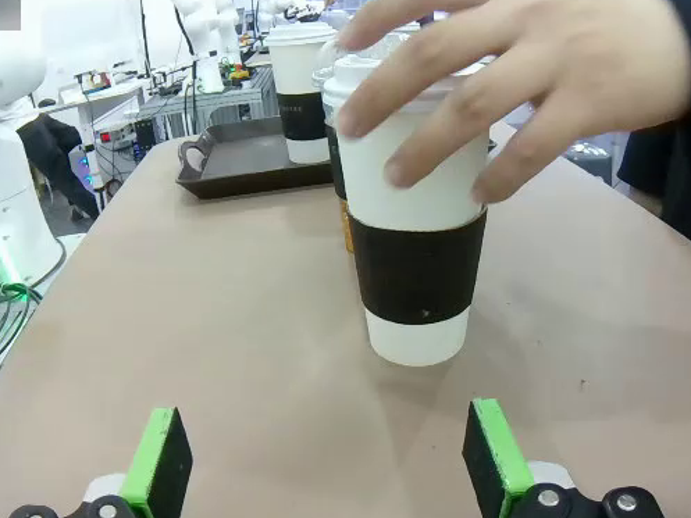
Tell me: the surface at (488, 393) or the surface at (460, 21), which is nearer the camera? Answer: I'd say the surface at (460, 21).
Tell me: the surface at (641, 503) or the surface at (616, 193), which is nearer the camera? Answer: I'd say the surface at (641, 503).
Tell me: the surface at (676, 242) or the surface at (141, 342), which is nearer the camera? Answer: I'd say the surface at (141, 342).
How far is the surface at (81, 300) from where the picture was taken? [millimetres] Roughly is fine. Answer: Looks like 390 mm.
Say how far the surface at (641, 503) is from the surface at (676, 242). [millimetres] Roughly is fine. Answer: Somewhere around 398 mm.
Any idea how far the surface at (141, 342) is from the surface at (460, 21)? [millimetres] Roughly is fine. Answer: About 288 mm apart.
